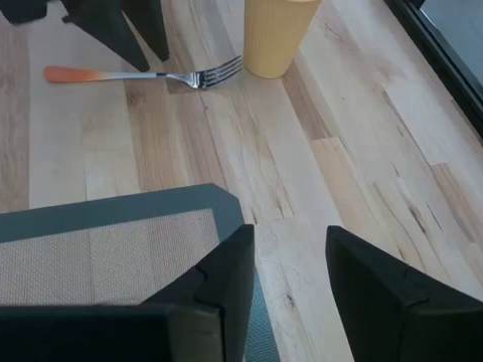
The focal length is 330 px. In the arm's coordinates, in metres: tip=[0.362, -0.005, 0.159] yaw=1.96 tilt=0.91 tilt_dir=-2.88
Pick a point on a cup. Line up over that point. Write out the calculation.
Cup: pixel (278, 19)
Spot straight below the gripper: (237, 316)
Error right in the image ≈ 0.019 m
Error up in the image ≈ 0.251 m
Image right, in the arm's axes = (cos(yaw), sin(yaw)) = (cos(1.96), sin(1.96)) = (-0.379, 0.925)
Image up, in the arm's axes = (-sin(yaw), cos(yaw)) = (-0.925, -0.379)
Move = error right * image right + error up * image up = 0.019 * (-0.379, 0.925) + 0.251 * (-0.925, -0.379) = (-0.239, -0.078) m
Target = tip + move = (0.362, -0.005) + (-0.239, -0.078) = (0.123, -0.083) m
Length of the move = sqrt((-0.239)^2 + (-0.078)^2) = 0.251 m
Lined up to begin with (within 0.02 m)? 0.251 >= 0.02, so no
